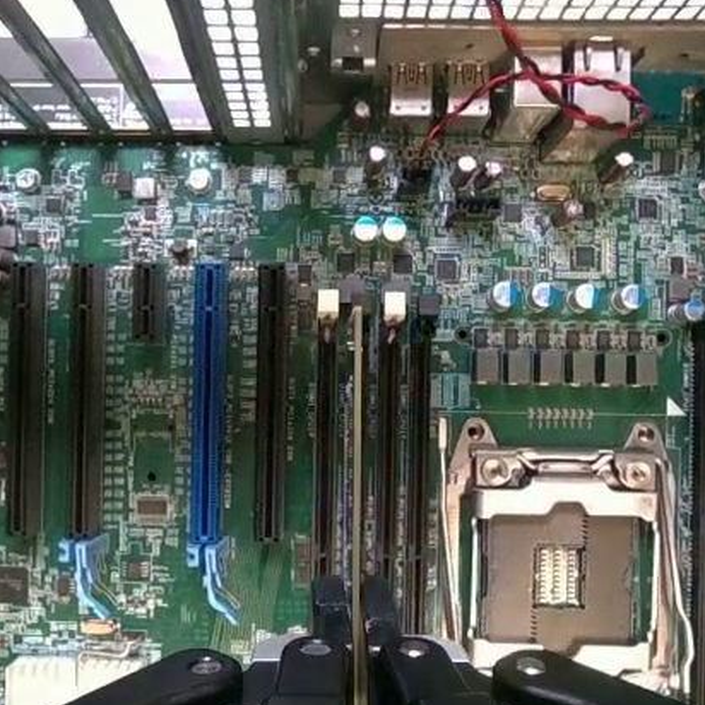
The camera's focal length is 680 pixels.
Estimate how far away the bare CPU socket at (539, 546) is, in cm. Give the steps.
True span ≈ 6.1 cm
Opposite edges: (474, 545), (659, 549)
Apparent span = √((659 - 474)² + (549 - 545)²) = 185 px
Distance from the camera = focal length · true span / apparent span = 680 · 6.1 / 185 = 22.4 cm
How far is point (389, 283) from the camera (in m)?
0.220
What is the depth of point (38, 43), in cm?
16.8
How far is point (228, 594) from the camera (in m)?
0.224
